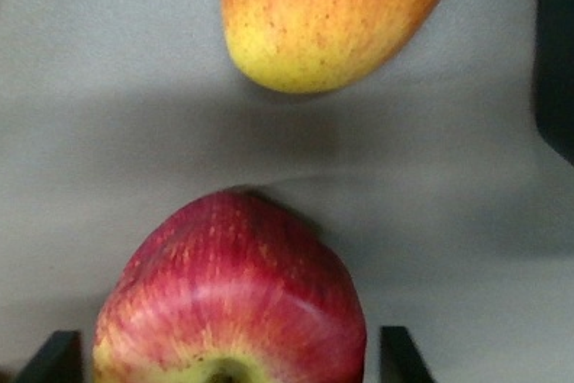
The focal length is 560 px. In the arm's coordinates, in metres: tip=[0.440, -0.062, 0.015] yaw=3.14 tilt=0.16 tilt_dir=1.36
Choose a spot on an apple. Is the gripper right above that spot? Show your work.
Apple: at (229, 341)
Going straight down, the gripper lands at: (233, 346)
Offset right in the picture ≈ 0.003 m
Offset up in the picture ≈ 0.025 m
Picture right, in the arm's axes = (cos(yaw), sin(yaw)) = (cos(3.14), sin(3.14)) = (-1.000, 0.002)
Picture up, in the arm's axes = (-sin(yaw), cos(yaw)) = (-0.002, -1.000)
Move = offset right × picture right + offset up × picture up = 0.003 × (-1.000, 0.002) + 0.025 × (-0.002, -1.000) = (-0.003, -0.025) m
Goal = tip + move = (0.440, -0.062) + (-0.003, -0.025) = (0.437, -0.087) m
Length of the move = √((-0.003)² + (-0.025)²) = 0.025 m
Lined up (within 0.02 m)? 0.025 ≥ 0.02, so no
